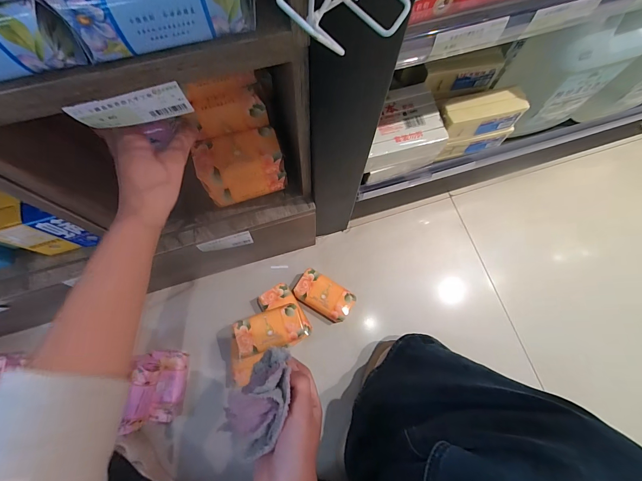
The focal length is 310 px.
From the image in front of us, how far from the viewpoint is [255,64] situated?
10.17 inches

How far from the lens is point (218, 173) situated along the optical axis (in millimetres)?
440

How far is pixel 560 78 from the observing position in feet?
1.567

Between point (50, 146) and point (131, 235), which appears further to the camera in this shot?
point (50, 146)

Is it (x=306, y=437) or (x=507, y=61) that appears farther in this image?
(x=507, y=61)

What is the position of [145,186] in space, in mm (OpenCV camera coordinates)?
(-160, -49, 284)

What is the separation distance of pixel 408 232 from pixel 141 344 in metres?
0.657

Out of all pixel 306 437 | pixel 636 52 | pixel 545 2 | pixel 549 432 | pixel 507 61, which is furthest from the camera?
pixel 507 61

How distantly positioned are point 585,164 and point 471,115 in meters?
0.547

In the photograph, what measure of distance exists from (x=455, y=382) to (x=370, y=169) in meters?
0.335

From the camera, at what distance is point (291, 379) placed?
12.44 inches

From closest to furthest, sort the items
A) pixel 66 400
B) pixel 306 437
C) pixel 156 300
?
pixel 66 400, pixel 306 437, pixel 156 300

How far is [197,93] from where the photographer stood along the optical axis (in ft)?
1.309

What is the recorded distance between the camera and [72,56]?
215mm

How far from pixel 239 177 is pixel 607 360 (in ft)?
3.949

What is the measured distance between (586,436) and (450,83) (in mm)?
533

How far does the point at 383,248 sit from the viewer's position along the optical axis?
0.782 metres

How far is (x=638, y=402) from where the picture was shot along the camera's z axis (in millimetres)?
1063

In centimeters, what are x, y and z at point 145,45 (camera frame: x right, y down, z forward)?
(-12.0, -13.4, 21.4)

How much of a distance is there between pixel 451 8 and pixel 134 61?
31.8 centimetres

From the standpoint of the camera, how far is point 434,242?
2.498 feet

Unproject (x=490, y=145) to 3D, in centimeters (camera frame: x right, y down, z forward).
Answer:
(32.5, -18.2, 59.8)

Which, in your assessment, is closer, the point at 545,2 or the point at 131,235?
the point at 131,235
